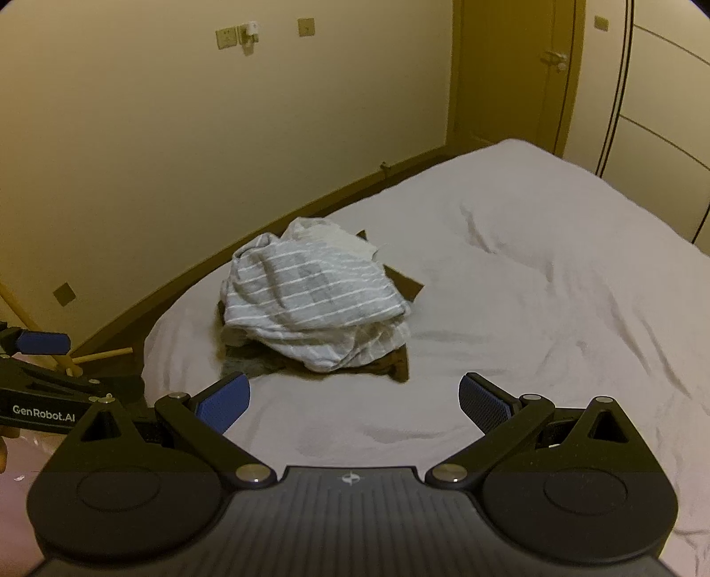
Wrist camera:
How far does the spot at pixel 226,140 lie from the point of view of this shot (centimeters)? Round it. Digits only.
110
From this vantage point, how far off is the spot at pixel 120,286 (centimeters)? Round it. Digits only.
112
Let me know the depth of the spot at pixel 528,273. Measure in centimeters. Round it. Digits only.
62
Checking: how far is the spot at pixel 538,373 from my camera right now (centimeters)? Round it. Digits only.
49
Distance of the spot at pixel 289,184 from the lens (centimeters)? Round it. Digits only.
144
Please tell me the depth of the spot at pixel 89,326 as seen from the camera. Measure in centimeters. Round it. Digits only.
108
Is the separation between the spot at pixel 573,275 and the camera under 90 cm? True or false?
True
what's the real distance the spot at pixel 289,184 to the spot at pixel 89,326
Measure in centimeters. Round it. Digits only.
112
